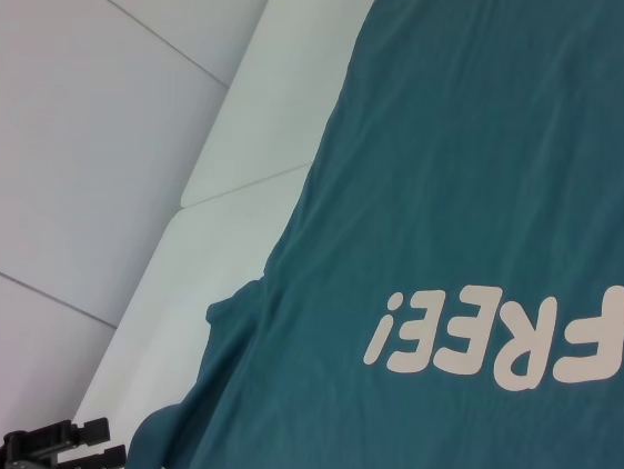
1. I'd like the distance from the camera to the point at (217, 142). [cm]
89.2 centimeters.
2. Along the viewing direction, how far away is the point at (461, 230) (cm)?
The point at (461, 230) sits about 42.0 centimeters away.
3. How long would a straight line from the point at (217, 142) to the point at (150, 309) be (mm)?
Approximately 243 millimeters.
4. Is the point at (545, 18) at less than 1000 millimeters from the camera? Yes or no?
Yes
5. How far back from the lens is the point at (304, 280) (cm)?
Close to 53.3 centimeters.
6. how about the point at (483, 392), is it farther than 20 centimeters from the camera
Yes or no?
Yes
